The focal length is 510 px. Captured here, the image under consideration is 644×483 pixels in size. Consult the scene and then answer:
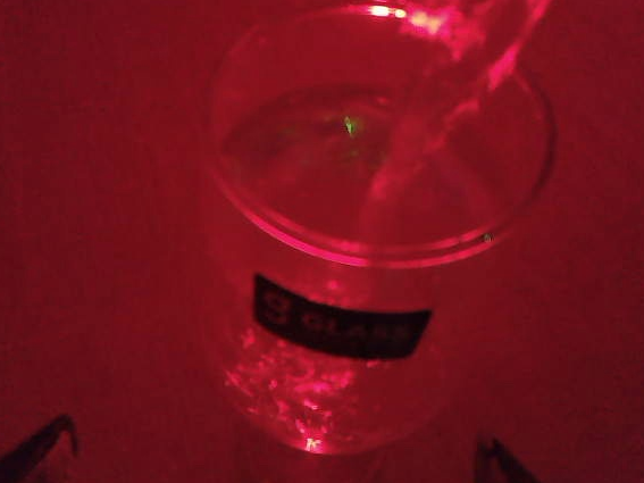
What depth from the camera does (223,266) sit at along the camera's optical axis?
0.32 m

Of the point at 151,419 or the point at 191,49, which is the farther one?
the point at 191,49

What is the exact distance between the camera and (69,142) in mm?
371

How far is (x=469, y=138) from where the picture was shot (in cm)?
38.3

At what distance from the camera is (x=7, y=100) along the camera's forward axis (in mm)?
392

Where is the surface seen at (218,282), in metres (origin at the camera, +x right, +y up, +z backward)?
(-0.063, -0.025, -0.316)

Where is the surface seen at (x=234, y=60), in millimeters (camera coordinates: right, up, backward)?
(-71, 148, -420)

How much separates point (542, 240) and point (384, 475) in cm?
18.0

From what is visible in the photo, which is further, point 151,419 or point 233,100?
point 233,100

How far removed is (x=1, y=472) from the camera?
0.08 m

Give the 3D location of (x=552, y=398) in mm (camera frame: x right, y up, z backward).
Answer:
(126, -86, -284)

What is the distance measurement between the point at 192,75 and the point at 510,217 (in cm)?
26.5

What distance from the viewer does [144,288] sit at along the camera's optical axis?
313 millimetres

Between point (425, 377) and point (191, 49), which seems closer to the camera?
point (425, 377)

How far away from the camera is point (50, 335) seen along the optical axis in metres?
0.30

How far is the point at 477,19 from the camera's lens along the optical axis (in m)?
0.46

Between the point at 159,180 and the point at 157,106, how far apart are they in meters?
0.07

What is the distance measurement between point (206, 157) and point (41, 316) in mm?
146

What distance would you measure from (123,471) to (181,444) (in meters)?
0.03

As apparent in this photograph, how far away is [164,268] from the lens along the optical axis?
32.0 cm

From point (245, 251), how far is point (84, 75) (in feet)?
0.69
